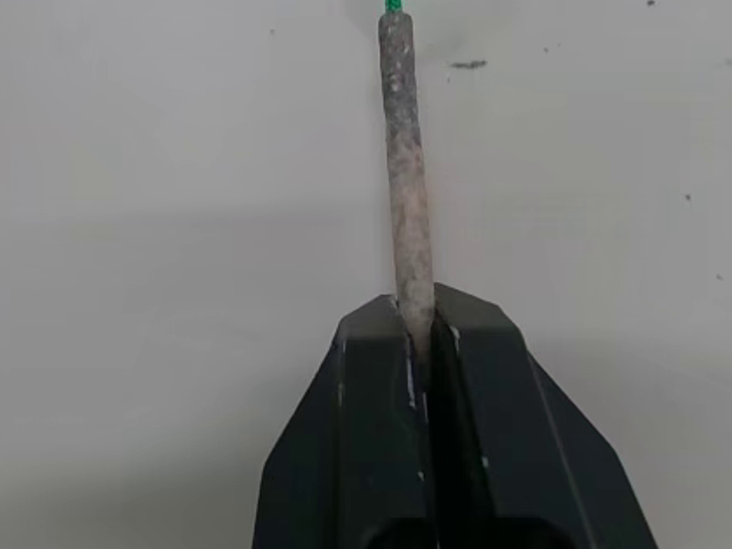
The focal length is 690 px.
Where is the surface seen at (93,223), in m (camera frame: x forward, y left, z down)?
(0.101, 0.041, -0.008)

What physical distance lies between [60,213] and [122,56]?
0.091 feet

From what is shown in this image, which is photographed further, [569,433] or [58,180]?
[58,180]

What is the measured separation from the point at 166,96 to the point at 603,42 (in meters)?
0.072

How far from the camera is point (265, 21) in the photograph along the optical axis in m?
0.111

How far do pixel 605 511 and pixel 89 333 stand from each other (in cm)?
7.2

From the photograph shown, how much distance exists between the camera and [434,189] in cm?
10.4

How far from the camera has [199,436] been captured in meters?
0.094

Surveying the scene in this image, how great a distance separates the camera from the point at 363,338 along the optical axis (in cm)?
7.9

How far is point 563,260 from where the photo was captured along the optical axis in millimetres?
102

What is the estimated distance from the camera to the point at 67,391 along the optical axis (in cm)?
9.5

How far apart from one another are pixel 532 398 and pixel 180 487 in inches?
1.94

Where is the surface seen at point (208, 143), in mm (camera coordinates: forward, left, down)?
(105, 24, -20)

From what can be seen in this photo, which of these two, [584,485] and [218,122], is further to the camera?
[218,122]

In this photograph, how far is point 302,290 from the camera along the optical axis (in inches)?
3.92

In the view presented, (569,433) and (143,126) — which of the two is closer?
(569,433)

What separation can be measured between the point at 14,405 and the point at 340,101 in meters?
0.065

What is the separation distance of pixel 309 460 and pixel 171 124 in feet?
0.201

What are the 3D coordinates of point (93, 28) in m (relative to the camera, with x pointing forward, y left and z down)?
(0.110, 0.045, -0.040)

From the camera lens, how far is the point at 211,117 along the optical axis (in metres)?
0.106

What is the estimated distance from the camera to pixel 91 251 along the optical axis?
0.329 feet
